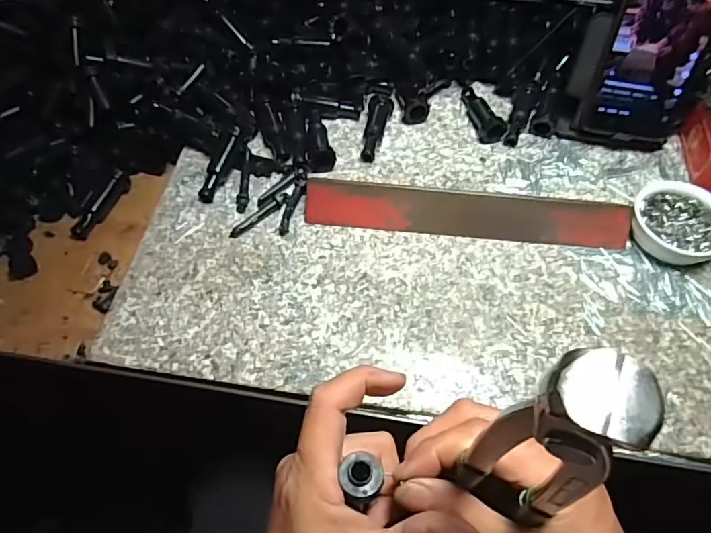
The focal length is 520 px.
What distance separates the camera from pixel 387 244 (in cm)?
42.0

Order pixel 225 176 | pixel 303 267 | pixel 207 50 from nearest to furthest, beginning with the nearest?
1. pixel 303 267
2. pixel 225 176
3. pixel 207 50

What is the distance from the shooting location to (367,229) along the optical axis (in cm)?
42.8

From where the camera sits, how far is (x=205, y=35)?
20.12 inches

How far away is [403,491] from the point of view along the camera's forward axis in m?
0.217

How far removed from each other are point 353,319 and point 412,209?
0.354 ft

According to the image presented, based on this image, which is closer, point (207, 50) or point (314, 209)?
point (314, 209)

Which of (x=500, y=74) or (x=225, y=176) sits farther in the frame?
(x=500, y=74)

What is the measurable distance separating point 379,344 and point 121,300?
0.636ft

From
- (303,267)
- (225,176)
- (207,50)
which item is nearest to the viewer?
(303,267)

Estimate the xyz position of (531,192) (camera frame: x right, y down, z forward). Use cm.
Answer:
(15.5, -6.5, 45.7)

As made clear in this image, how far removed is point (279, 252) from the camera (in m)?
0.414

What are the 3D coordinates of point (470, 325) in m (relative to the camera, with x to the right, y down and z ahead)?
(0.085, 0.044, 0.381)

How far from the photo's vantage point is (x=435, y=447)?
21.8 centimetres

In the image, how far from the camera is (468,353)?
369mm

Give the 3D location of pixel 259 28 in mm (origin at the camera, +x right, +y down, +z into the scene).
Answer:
(-99, -246, 543)

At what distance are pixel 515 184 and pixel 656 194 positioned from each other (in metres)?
0.114

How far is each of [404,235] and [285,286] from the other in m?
0.106

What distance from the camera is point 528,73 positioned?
521 mm

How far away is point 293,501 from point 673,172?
0.451 m

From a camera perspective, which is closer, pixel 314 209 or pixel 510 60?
pixel 314 209

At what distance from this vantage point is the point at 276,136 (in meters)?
0.472
